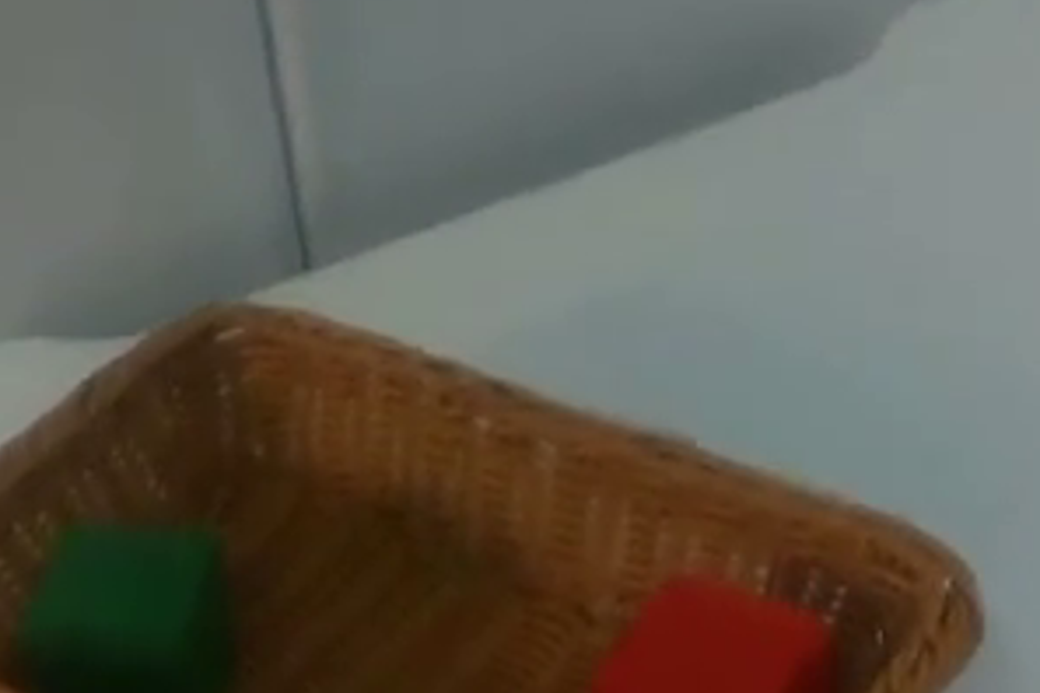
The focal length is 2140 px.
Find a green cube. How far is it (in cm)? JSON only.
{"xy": [124, 628], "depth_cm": 60.1}
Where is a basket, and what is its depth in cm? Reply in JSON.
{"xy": [449, 537], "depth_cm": 68.5}
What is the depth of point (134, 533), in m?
0.63
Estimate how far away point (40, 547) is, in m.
0.67
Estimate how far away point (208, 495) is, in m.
0.72
